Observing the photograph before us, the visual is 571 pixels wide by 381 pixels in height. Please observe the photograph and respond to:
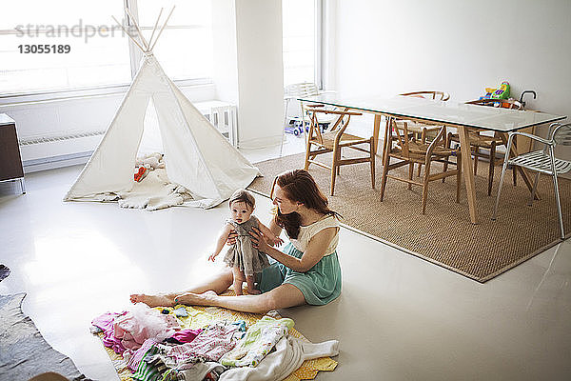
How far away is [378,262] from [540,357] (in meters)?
1.09

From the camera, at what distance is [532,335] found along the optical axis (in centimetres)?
245

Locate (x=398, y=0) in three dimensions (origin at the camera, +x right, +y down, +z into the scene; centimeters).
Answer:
(122, -205, 588)

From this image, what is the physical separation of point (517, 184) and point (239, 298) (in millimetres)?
2944

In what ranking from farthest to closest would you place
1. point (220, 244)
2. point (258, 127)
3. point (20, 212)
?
point (258, 127) > point (20, 212) > point (220, 244)

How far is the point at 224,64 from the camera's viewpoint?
5844mm

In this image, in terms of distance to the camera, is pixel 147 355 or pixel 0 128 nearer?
pixel 147 355

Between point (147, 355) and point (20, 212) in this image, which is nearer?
point (147, 355)

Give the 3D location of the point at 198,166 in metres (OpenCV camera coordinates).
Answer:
(-0.69, -0.19, 4.31)

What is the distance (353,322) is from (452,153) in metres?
1.85

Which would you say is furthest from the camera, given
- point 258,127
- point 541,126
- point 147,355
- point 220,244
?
point 258,127

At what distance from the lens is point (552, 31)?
15.6 ft

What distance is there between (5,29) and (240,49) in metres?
2.17

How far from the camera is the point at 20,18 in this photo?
4914mm

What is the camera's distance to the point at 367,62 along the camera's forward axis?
20.8 feet

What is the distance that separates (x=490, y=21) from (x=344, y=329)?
3.84 metres

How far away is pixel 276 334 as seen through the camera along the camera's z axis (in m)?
2.29

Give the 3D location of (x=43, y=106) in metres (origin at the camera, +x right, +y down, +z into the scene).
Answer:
(-2.25, -0.78, 5.05)

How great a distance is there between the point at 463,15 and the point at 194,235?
11.6 ft

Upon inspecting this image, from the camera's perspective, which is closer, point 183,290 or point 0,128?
point 183,290

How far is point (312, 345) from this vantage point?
7.71 ft

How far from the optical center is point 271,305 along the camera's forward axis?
2.54 meters

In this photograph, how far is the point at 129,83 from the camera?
18.4 ft
